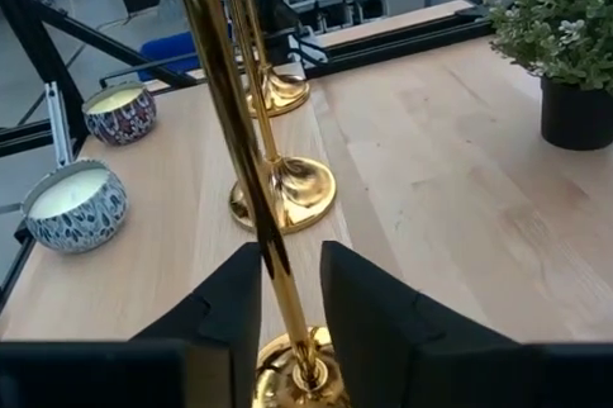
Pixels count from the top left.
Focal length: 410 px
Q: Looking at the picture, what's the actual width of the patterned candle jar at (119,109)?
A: about 6.0 centimetres
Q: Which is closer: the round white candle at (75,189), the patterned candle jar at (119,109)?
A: the round white candle
